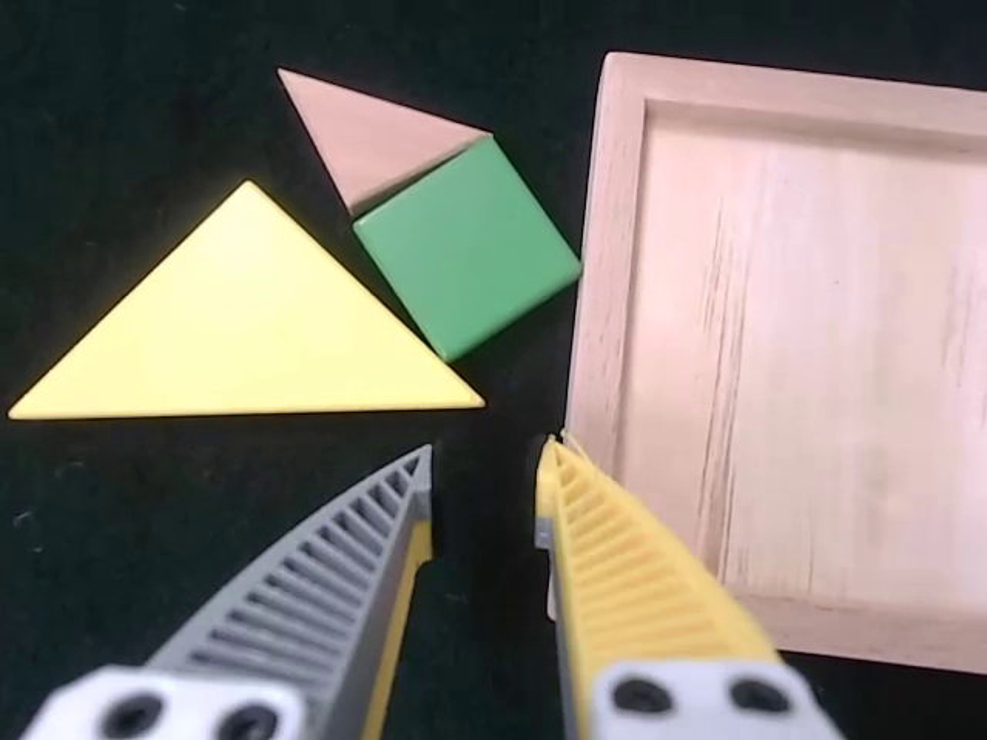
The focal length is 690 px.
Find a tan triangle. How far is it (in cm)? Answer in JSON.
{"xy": [375, 142], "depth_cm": 16.3}
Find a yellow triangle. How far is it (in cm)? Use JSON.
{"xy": [249, 322], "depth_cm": 15.8}
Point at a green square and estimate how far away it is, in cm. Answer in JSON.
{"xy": [464, 245], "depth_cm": 15.4}
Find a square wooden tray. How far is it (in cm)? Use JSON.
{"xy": [779, 384], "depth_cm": 15.7}
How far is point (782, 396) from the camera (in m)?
0.156
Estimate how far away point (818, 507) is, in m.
0.153
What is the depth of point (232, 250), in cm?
16.0
